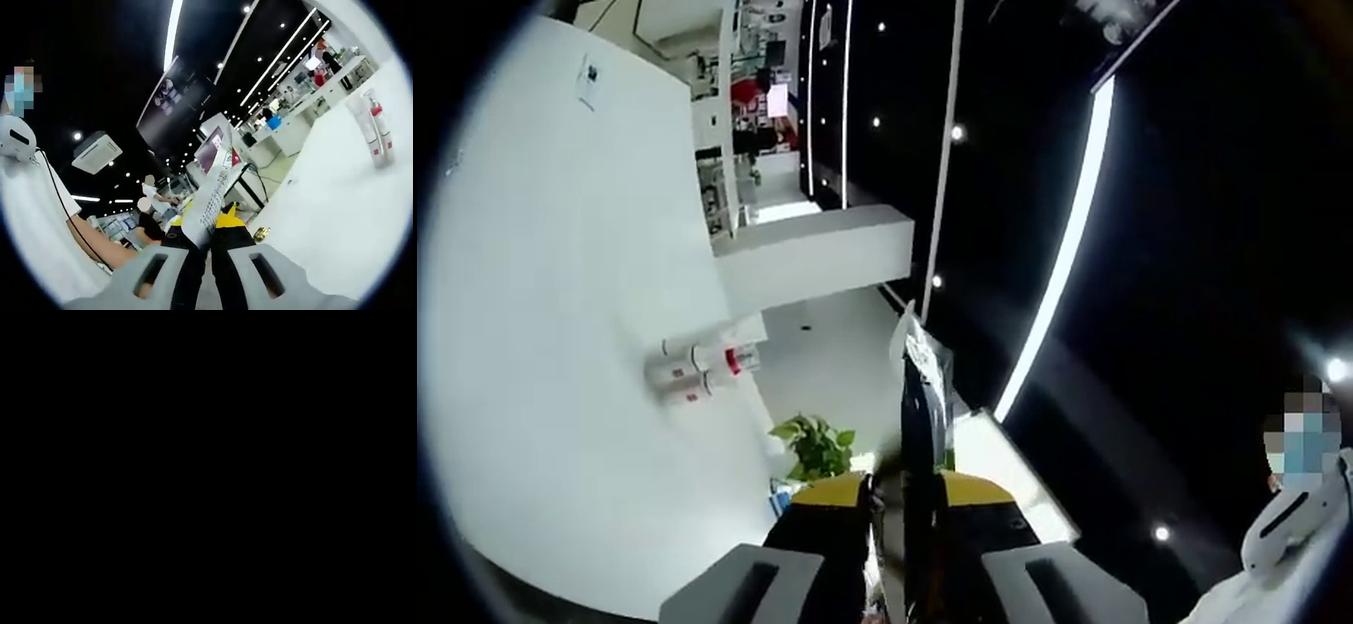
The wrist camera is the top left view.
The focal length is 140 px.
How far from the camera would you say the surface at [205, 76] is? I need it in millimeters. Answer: 595
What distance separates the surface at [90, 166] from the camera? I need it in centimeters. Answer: 198.8
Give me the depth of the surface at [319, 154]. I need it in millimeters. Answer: 464
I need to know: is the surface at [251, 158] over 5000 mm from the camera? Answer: no
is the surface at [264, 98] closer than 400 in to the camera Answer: yes
